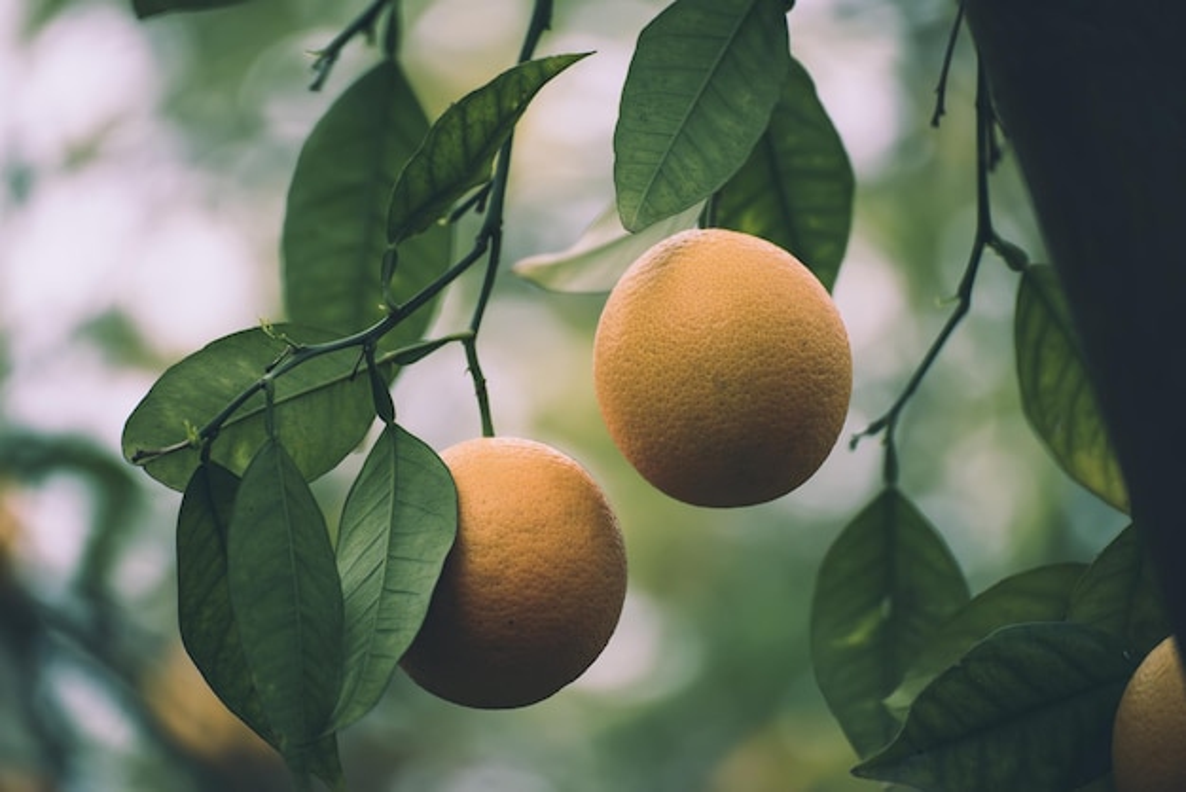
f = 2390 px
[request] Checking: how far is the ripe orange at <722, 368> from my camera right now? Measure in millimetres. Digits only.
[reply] 676
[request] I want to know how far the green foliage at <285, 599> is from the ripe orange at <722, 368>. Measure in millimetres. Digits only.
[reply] 145
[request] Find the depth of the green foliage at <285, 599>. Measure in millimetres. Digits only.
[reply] 612
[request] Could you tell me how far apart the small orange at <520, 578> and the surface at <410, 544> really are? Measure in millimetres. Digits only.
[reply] 40
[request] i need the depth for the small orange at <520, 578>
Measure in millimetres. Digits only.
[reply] 671
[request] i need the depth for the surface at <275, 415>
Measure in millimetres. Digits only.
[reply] 702
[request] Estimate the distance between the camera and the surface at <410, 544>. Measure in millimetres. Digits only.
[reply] 645
